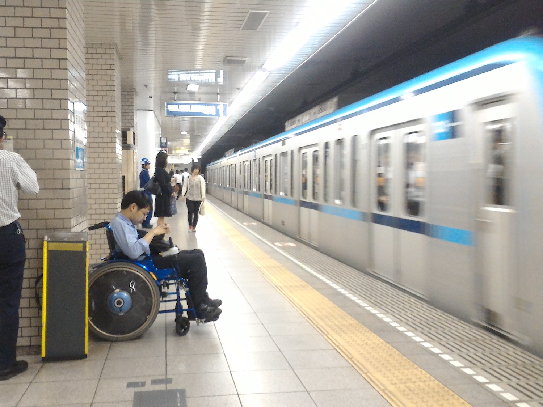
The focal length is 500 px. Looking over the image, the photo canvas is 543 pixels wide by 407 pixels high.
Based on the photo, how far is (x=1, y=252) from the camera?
3164 mm

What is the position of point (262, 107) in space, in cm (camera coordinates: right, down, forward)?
(-36, -394, 2063)

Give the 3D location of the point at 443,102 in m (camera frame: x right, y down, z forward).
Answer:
(1.57, -0.92, 4.65)

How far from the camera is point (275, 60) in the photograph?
968 centimetres

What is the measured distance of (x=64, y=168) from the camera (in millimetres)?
3765

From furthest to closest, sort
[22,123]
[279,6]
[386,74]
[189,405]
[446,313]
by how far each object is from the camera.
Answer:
1. [386,74]
2. [279,6]
3. [446,313]
4. [22,123]
5. [189,405]

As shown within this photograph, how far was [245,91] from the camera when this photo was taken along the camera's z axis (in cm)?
1275

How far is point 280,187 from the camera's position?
1171cm

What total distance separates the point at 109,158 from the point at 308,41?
399cm

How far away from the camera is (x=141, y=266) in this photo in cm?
397

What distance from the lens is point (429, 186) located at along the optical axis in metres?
4.83

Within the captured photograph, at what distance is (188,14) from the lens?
23.1 feet

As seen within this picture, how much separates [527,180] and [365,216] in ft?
9.87

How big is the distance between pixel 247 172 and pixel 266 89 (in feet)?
13.4

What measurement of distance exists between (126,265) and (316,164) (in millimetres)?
5341

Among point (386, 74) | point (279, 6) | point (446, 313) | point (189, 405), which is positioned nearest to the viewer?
point (189, 405)

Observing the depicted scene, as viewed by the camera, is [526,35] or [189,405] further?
[526,35]

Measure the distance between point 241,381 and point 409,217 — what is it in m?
2.76

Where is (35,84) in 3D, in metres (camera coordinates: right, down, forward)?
(-1.79, -0.90, 3.70)

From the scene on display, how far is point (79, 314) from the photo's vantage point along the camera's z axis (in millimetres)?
3566

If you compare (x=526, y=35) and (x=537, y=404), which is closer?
(x=537, y=404)

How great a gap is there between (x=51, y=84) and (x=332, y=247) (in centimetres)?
521

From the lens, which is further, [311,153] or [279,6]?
[311,153]
